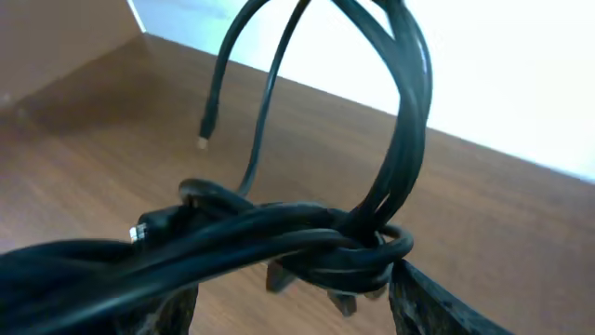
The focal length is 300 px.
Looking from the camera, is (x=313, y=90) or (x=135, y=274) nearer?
(x=135, y=274)

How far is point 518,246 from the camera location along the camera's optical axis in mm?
434

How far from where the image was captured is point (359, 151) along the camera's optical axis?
57.7cm

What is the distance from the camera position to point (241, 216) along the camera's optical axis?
0.09 metres

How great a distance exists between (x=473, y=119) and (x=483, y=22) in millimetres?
170

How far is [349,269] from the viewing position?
9.3 centimetres

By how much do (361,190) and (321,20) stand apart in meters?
0.34

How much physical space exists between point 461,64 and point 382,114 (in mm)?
181

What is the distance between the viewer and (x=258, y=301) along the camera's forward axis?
415mm

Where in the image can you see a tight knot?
[366,251]

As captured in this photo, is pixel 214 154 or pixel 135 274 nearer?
pixel 135 274

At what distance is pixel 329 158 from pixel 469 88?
267 millimetres

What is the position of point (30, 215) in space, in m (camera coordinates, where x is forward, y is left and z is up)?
(0.539, 0.478, -0.089)

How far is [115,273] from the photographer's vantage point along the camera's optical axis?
0.07m

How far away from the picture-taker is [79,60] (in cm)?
85.6

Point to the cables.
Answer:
[278,232]

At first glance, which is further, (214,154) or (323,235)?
(214,154)

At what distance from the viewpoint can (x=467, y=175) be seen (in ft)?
1.71

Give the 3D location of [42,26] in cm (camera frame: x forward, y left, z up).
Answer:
(75.8, 64.0, 35.3)
